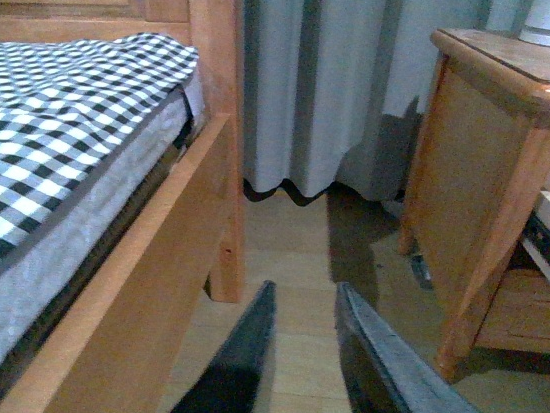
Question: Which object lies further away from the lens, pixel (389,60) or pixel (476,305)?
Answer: pixel (389,60)

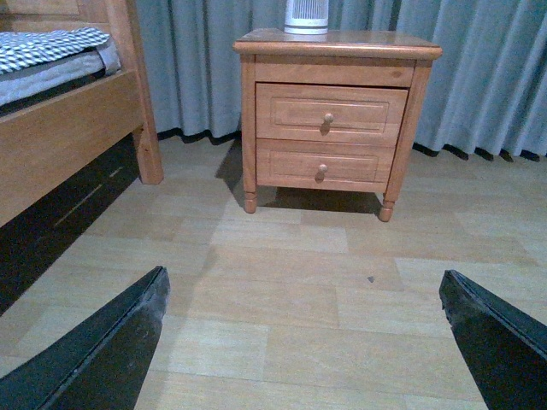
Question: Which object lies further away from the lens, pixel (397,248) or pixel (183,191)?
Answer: pixel (183,191)

